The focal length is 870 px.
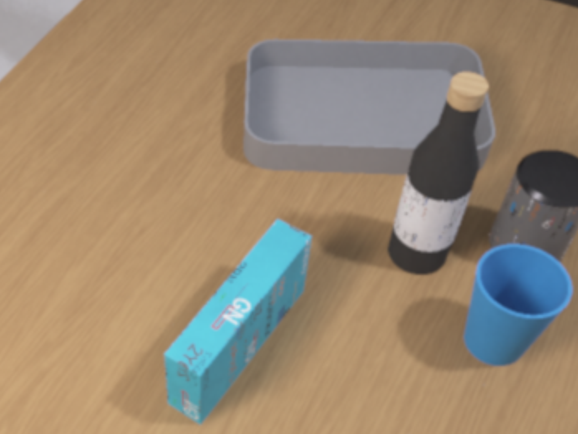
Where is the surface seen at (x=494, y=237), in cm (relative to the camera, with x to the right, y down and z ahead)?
(20.6, 2.2, 94.1)

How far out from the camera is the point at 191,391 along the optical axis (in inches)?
29.86

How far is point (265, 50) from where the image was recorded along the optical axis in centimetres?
109.5

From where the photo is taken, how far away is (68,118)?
104.0cm

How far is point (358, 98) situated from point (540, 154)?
0.864 feet

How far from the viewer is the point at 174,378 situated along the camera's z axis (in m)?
0.760

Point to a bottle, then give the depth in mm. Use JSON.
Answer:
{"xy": [439, 181], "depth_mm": 821}

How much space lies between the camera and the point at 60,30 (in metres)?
1.145

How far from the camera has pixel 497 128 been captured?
3.521 feet

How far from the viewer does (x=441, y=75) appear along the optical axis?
112.3 cm

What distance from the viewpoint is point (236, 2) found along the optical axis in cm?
120.2

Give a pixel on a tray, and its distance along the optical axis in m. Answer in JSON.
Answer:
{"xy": [351, 103], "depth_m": 1.082}

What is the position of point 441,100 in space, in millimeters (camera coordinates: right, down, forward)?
(178, -139, 1094)

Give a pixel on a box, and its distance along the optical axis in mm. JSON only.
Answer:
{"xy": [236, 322], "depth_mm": 764}

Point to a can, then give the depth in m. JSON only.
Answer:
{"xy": [545, 202], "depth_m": 0.859}
